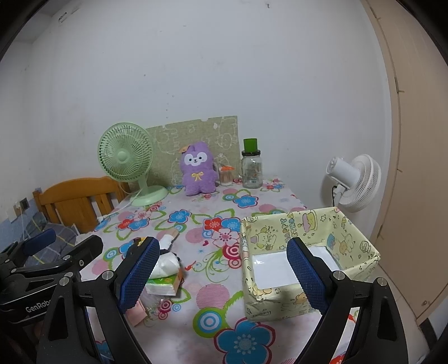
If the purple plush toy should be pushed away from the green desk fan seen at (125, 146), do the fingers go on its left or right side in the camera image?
left

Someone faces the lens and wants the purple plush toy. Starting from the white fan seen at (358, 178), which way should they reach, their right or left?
right

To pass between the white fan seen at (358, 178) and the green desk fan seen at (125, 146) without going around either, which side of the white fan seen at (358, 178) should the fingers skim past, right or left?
left

